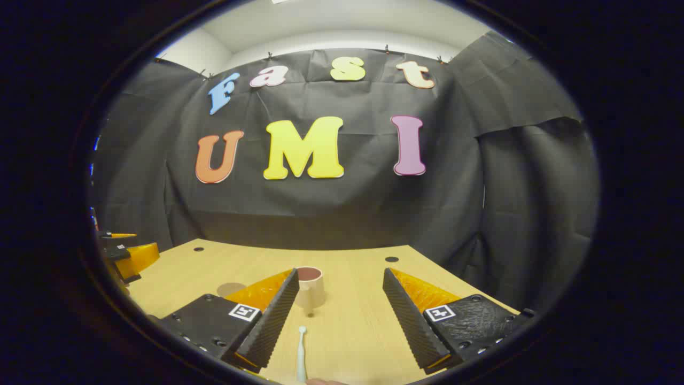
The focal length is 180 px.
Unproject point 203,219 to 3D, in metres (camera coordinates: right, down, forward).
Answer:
(-0.721, 0.132, 0.657)

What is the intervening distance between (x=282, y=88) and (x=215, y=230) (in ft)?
2.95

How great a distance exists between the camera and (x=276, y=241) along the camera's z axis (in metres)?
0.71

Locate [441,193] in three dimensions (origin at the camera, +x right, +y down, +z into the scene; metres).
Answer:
(0.464, -0.019, 0.714)

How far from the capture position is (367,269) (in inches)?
20.93

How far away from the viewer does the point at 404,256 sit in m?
0.62

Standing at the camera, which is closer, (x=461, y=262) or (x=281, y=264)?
(x=281, y=264)

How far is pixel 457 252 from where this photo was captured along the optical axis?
715mm

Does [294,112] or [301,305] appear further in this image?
[294,112]

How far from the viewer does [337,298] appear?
370 millimetres

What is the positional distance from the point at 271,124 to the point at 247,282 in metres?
0.74

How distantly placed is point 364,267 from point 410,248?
0.28 metres

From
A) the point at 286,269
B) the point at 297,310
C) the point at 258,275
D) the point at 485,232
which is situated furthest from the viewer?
the point at 485,232

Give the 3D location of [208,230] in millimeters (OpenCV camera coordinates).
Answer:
(-694, 195, 667)

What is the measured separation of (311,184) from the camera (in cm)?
70.7

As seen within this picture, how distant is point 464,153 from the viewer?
2.270 ft

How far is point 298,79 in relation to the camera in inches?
27.69

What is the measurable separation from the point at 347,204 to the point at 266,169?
15.62 inches

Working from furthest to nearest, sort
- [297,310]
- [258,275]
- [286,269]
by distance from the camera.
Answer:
[286,269]
[258,275]
[297,310]

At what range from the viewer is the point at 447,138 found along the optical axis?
2.266ft

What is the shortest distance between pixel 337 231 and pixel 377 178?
308 millimetres

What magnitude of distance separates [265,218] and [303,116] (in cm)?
55.7

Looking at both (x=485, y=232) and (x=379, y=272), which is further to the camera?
(x=485, y=232)
